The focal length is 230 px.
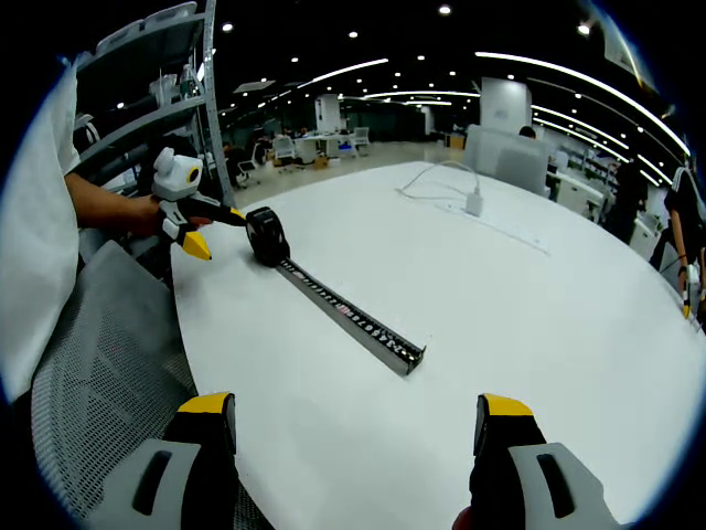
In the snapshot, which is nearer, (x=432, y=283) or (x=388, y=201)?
(x=432, y=283)

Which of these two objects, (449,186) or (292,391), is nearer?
(292,391)

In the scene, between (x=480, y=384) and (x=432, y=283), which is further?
(x=432, y=283)

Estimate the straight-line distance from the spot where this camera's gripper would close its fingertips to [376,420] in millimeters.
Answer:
68

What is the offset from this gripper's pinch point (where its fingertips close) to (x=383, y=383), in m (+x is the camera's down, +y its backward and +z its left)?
(0.030, -0.069, -0.021)

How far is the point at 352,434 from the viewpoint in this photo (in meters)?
0.16

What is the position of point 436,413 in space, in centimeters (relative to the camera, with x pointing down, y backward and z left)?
(11.1, -16.6, -6.8)

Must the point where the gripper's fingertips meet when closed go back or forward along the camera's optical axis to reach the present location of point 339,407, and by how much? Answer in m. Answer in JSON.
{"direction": "forward", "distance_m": 0.052}

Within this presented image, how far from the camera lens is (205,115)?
0.73 m

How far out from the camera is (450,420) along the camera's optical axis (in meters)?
0.16

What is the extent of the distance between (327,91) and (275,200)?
5.78 m

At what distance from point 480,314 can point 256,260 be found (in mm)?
343

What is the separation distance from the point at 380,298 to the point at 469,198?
14.36 inches

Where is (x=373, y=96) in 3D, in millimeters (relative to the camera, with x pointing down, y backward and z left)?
(-4602, -4484, -449)

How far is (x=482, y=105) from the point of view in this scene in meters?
3.11

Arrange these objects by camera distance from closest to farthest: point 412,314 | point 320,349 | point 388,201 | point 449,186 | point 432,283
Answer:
point 320,349 < point 412,314 < point 432,283 < point 388,201 < point 449,186

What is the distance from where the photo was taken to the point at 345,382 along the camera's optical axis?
0.647 feet

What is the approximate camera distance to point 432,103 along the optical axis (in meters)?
4.27

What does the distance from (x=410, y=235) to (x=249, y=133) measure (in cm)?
578.1

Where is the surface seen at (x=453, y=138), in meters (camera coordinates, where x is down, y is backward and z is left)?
(-3.291, -4.317, -2.272)

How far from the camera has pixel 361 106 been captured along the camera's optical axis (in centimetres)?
463.1

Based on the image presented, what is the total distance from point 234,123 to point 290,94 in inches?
59.67

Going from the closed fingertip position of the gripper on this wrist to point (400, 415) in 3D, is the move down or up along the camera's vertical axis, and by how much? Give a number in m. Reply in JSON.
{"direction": "down", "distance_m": 0.050}

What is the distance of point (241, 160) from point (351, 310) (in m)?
4.64

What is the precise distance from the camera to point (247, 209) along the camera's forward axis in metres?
0.62

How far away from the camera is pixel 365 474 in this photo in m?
0.13

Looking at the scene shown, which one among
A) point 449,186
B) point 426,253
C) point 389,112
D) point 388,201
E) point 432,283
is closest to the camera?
point 432,283
